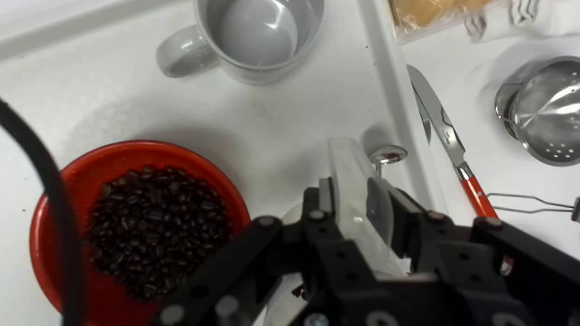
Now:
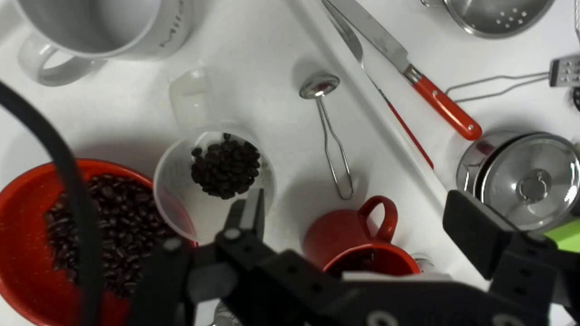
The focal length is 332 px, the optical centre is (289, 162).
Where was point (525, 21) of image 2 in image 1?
[572, 158]
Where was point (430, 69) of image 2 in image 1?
[479, 172]
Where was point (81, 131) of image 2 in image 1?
[166, 123]
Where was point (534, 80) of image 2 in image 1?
[561, 210]
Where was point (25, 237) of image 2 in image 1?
[75, 201]
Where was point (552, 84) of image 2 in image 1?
[573, 218]
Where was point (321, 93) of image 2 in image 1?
[386, 161]
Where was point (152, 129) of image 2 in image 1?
[228, 142]
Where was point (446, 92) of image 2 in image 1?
[487, 195]
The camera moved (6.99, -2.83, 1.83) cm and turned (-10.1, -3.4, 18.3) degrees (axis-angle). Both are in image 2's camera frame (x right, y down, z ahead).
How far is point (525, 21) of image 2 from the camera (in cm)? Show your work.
In image 1: (572, 158)
Lens distortion: small
Without the rotation = (572, 158) rotated by (10.1, 3.4, -18.3) degrees = (594, -4)
Parallax in x = 594 − 525 = 69 px
Pixels from centre = 594 − 289 = 305 px
Depth = (focal length × move right − pixels from centre × move ahead) ÷ parallax = (332 × 6.99 − 305 × 1.83) ÷ 69 = (2320.68 − 558.15) ÷ 69 = 1762.53 ÷ 69 = 25.5 cm
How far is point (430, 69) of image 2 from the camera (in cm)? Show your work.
In image 1: (479, 172)
Lens distortion: small
Without the rotation = (479, 172) rotated by (10.1, 3.4, -18.3) degrees = (495, 46)
Parallax in x = 495 − 430 = 65 px
Pixels from centre = 495 − 289 = 206 px
Depth = (focal length × move right − pixels from centre × move ahead) ÷ parallax = (332 × 6.99 − 206 × 1.83) ÷ 65 = (2320.68 − 376.98) ÷ 65 = 1943.7 ÷ 65 = 29.9 cm
